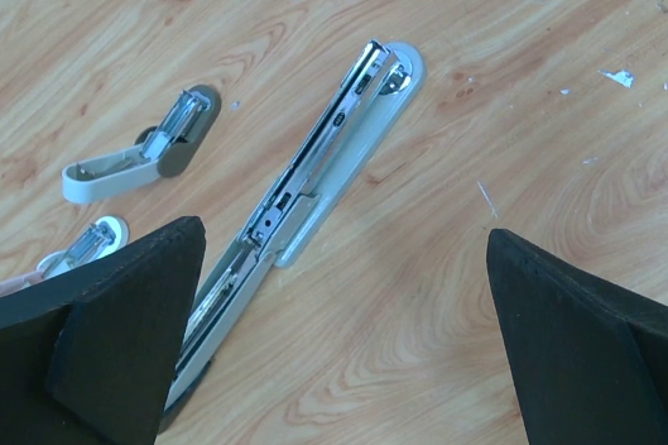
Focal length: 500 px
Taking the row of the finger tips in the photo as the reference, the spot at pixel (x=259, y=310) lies below it.
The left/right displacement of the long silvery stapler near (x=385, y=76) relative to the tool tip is 2.1 centimeters to the right.
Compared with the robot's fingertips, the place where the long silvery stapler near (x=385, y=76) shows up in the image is higher.
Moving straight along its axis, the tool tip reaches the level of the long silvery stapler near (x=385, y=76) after 14.3 centimeters.
